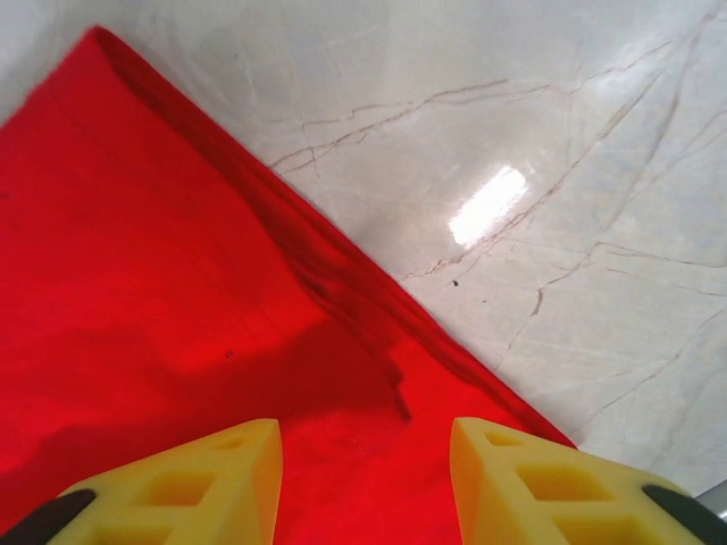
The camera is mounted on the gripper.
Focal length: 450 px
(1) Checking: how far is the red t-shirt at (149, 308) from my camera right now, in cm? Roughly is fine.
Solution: 13 centimeters
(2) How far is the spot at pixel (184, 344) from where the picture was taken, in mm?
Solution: 134 millimeters
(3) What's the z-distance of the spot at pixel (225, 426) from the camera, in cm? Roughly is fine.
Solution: 15 centimeters
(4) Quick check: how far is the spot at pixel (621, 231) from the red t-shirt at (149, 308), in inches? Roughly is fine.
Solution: 5 inches
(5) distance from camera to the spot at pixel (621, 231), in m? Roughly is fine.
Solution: 0.13 meters
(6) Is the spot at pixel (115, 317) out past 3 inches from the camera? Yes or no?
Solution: yes
